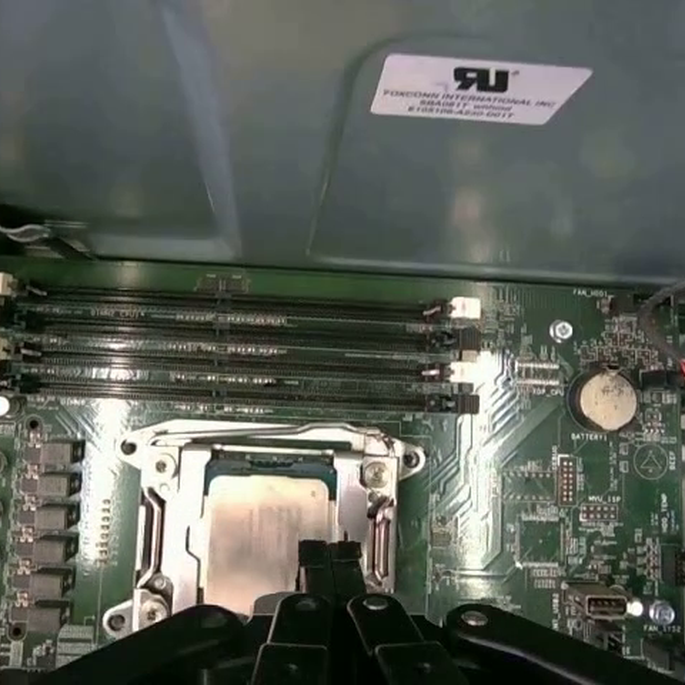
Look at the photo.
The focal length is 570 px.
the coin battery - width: 2.3 cm
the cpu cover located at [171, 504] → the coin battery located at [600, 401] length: 14.6 cm
